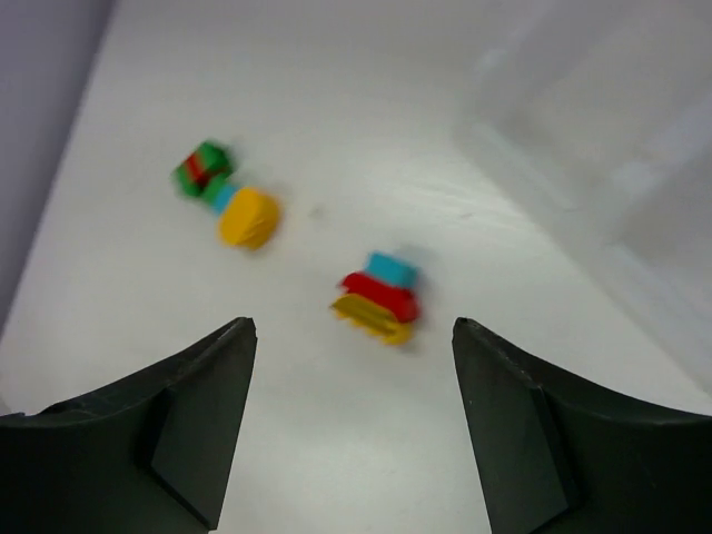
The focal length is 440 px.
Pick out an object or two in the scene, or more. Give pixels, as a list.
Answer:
- tray [623,167]

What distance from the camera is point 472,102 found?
0.357m

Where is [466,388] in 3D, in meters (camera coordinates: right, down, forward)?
(0.034, 0.037, 0.131)

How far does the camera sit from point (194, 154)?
18.21 inches

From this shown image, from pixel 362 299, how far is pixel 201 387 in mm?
249

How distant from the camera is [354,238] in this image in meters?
0.393

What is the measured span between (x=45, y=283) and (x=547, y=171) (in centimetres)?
67.5

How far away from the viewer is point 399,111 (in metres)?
0.388

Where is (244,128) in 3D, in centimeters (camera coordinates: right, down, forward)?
(-11.8, -14.9, 47.8)

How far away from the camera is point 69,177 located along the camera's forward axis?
2.093ft

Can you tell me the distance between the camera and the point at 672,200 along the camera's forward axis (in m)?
0.282

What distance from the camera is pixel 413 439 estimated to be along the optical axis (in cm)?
34.3

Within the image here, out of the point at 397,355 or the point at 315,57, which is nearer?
the point at 397,355

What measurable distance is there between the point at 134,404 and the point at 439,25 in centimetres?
40.1

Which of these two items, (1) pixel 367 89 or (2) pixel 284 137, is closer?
(1) pixel 367 89

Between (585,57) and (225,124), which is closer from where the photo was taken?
(585,57)

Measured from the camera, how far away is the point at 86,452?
2.28 inches

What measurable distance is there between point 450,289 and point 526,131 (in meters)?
0.134
